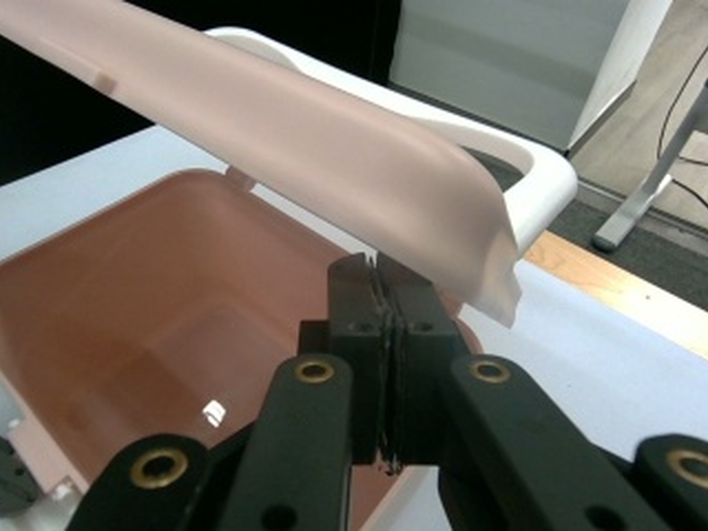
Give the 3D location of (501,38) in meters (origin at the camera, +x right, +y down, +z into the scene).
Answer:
(0.470, -0.729, 1.560)

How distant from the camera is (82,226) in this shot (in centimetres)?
25.9

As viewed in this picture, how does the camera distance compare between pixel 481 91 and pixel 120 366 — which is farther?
pixel 481 91

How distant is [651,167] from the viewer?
1.73 meters

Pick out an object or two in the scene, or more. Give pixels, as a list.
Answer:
- raised lid (306,133)

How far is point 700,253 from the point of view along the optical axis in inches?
56.31

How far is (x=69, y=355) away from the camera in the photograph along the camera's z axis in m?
0.29

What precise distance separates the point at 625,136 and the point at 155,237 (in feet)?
6.58

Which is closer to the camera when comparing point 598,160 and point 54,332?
point 54,332

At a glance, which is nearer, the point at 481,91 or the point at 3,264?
the point at 3,264

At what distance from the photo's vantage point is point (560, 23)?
1.44m

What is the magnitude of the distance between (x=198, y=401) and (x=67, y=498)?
156 millimetres

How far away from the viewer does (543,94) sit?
1598mm

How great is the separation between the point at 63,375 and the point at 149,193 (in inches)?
5.13

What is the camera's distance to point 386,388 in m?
0.08

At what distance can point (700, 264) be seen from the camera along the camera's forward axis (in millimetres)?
1400

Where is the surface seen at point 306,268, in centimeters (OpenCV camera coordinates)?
(-2.9, 0.2, 29.2)

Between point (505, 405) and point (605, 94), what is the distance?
194.5cm
